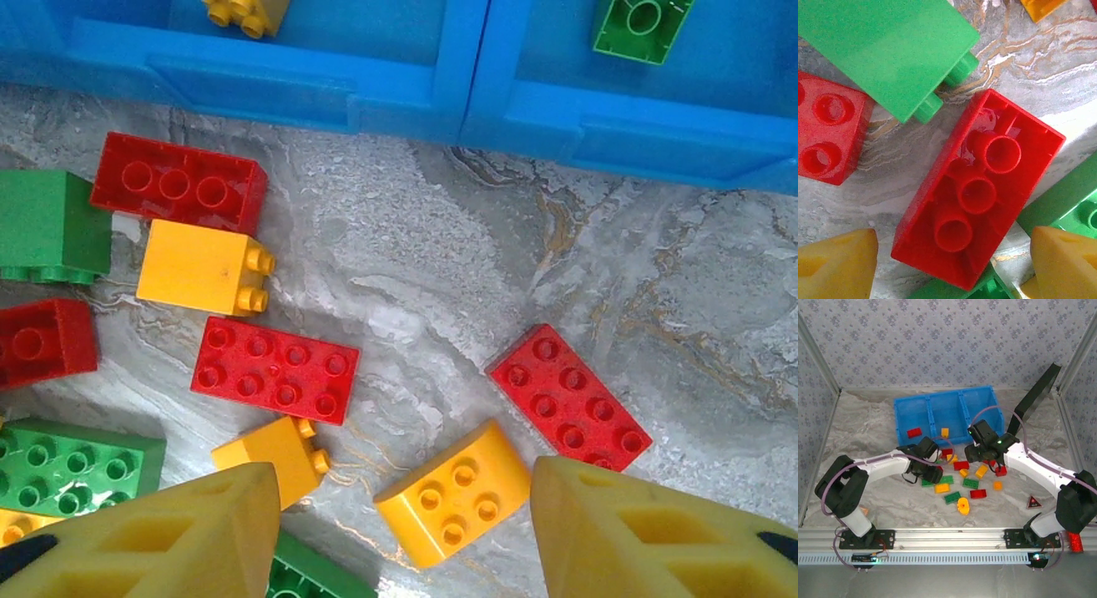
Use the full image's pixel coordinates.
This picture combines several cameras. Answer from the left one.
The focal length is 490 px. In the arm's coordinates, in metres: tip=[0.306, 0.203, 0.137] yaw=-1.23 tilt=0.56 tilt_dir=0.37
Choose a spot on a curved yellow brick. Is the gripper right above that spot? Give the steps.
Curved yellow brick: pixel (455, 492)
Spot straight below the gripper: (409, 413)
Gap right in the picture ~ 0.017 m
Gap up in the picture ~ -0.028 m
Picture right, in the arm's axes = (cos(yaw), sin(yaw)) = (cos(-1.23), sin(-1.23)) = (0.334, -0.942)
Picture up, in the arm's axes = (-sin(yaw), cos(yaw)) = (0.942, 0.334)
Move = gap right * picture right + gap up * picture up = 0.017 * (0.334, -0.942) + (-0.028) * (0.942, 0.334) = (-0.021, -0.025) m
New position = tip + move = (0.306, 0.203) + (-0.021, -0.025) = (0.285, 0.178) m
Length of the move = sqrt((-0.021)**2 + (-0.025)**2) = 0.033 m
Lined up (within 0.02 m)? 0.033 >= 0.02, so no
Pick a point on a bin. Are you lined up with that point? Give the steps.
Bin: pixel (463, 87)
Spot straight below the gripper: (409, 413)
Gap right in the picture ~ 0.020 m
Gap up in the picture ~ 0.112 m
Picture right, in the arm's axes = (cos(yaw), sin(yaw)) = (cos(-1.23), sin(-1.23)) = (0.334, -0.942)
Picture up, in the arm's axes = (-sin(yaw), cos(yaw)) = (0.942, 0.334)
Move = gap right * picture right + gap up * picture up = 0.020 * (0.334, -0.942) + 0.112 * (0.942, 0.334) = (0.112, 0.019) m
New position = tip + move = (0.306, 0.203) + (0.112, 0.019) = (0.418, 0.222) m
Length of the move = sqrt(0.112**2 + 0.019**2) = 0.114 m
Lined up (within 0.02 m)? 0.114 >= 0.02, so no
